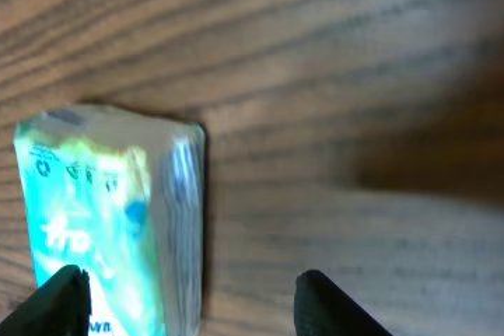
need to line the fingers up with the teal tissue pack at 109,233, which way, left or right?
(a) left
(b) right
a
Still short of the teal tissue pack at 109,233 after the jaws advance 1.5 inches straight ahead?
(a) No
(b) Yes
a
